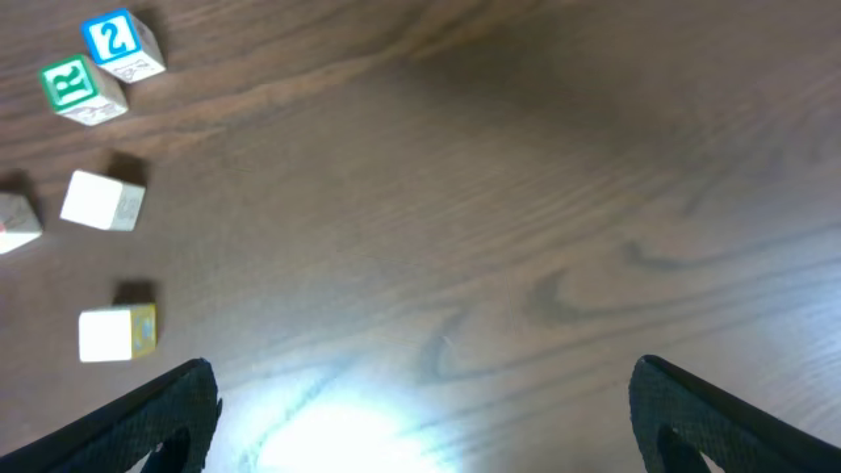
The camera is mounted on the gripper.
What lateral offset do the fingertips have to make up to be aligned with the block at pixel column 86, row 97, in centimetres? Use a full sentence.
Measured left/right from the fingertips, the block at pixel column 86, row 97 sits 20.9 cm to the left.
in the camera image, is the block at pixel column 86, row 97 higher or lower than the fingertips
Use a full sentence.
The block at pixel column 86, row 97 is higher in the camera image.
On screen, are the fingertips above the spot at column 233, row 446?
Yes.
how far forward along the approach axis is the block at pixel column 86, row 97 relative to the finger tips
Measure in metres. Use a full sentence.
In the pointing direction, the distance still to close between the jaws and the block at pixel column 86, row 97 is 0.203 m.
